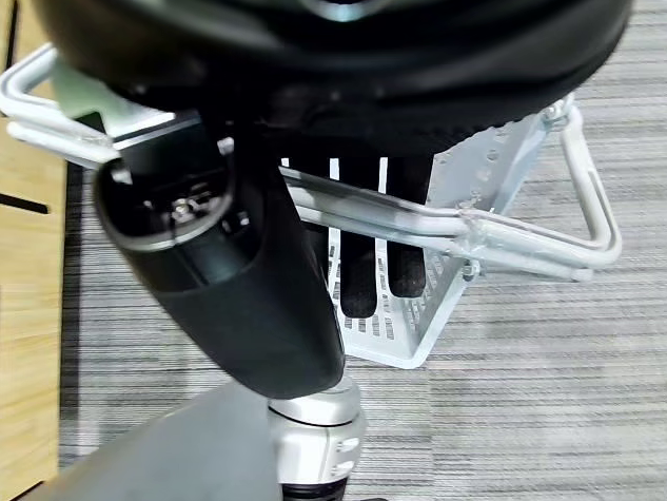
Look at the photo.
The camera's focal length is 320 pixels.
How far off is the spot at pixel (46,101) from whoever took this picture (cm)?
12.2 centimeters
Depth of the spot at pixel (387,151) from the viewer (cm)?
7.4 centimeters
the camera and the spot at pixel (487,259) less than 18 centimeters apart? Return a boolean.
True
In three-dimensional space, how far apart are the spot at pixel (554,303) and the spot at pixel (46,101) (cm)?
69.3 centimeters
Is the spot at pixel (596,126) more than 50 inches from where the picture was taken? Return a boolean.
False
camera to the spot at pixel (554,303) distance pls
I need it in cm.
57.0 centimeters
